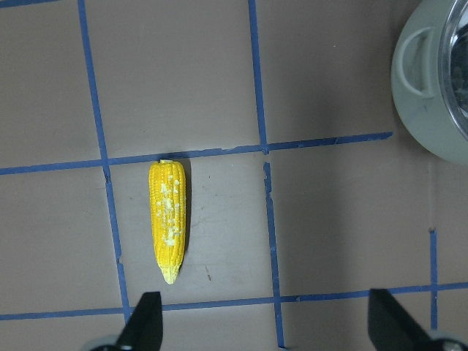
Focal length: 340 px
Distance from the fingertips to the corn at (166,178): 32.1 cm.
